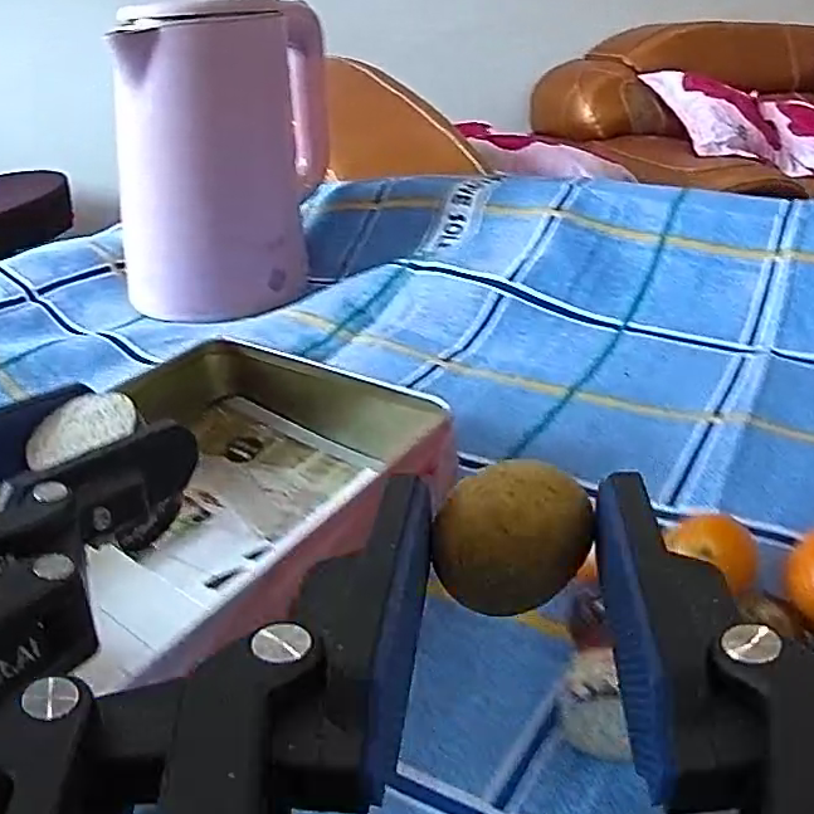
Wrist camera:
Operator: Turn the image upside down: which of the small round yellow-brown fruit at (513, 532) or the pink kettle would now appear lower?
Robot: the pink kettle
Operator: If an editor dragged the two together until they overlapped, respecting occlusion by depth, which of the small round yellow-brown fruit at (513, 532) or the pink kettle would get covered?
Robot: the pink kettle
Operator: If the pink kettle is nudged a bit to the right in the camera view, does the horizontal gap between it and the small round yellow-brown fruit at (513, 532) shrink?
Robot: yes
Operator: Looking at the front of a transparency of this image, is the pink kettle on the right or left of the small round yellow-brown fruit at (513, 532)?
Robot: left
